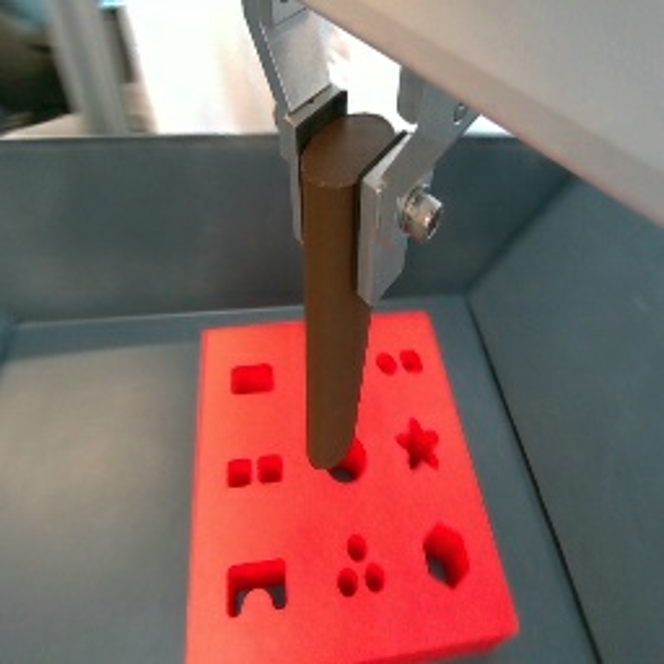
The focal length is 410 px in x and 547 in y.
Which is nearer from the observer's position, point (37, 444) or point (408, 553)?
point (408, 553)

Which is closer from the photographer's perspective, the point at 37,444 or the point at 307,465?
the point at 307,465

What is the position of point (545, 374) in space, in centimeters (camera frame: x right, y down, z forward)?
(22.6, 3.3, 41.0)

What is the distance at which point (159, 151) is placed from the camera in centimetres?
38.9

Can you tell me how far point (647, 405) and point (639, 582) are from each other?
0.11m

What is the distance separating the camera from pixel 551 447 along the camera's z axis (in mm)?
386

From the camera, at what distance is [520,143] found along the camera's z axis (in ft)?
1.42

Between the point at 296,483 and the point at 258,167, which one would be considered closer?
the point at 296,483

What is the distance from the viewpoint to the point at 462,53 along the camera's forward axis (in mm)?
71

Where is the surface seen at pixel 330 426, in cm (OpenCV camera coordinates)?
(0.3, 3.5, 20.1)

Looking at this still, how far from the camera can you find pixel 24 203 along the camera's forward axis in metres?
0.39

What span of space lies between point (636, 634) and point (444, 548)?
146 mm

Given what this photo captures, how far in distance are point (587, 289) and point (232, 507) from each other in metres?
0.37

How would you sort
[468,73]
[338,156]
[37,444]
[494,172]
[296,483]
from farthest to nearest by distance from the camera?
[494,172], [37,444], [296,483], [338,156], [468,73]

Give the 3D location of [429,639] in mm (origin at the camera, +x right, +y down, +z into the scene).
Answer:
(72, 159, 277)

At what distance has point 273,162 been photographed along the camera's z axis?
41.5 centimetres

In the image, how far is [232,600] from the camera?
0.964 ft

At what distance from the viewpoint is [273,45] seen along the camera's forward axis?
117 millimetres

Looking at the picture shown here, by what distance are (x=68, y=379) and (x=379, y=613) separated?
1.149 ft

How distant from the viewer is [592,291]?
15.71 inches

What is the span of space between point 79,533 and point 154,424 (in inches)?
3.63

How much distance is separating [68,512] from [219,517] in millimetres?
150

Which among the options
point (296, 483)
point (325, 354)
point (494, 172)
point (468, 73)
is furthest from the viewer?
point (494, 172)
